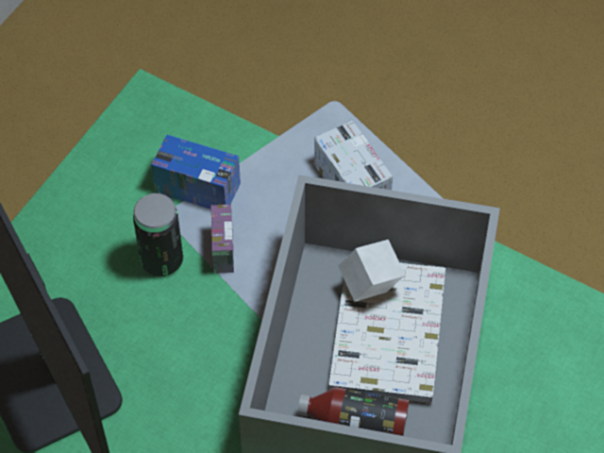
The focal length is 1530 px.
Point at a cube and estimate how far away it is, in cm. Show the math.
Pixel: (371, 270)
Edge pixels: (345, 282), (397, 258)
Apparent size = √((397 − 345)² + (282 − 258)²) = 57 px
True size ≈ 8.5 cm
Distance = focal length × true size ÷ apparent size = 1530 × 8.5 ÷ 57 = 228.2 cm
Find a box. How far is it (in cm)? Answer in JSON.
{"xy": [350, 158], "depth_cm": 239.5}
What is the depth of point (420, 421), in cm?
222.8
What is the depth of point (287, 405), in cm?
224.2
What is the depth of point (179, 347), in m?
2.299
